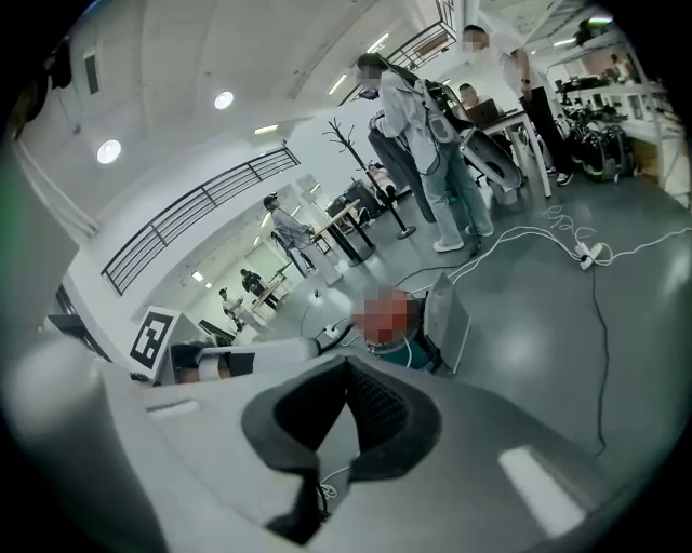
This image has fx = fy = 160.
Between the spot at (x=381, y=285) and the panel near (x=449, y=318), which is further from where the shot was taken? The spot at (x=381, y=285)
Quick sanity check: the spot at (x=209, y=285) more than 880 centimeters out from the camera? No
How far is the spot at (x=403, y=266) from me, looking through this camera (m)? 1.599 meters
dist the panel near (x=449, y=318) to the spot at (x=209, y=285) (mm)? 5958 millimeters
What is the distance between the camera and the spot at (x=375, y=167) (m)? 3.503 meters
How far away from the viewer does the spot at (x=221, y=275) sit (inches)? 172.6 inches
